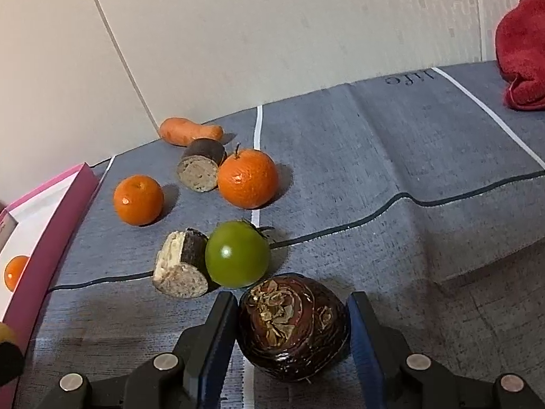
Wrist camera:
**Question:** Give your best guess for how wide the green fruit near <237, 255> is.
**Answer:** 3.2 centimeters

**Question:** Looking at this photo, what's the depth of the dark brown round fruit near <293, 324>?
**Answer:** 10.6 centimeters

